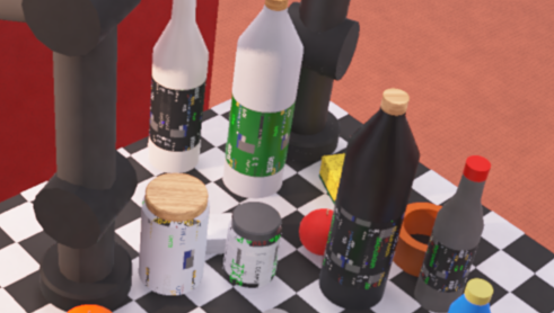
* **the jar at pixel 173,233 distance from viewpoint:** 1.24 metres
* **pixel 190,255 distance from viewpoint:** 1.28 metres
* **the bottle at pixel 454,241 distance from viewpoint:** 1.27 metres
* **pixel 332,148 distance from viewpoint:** 1.57 metres
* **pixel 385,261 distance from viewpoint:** 1.30 metres
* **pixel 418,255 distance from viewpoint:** 1.38 metres
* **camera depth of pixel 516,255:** 1.46 metres
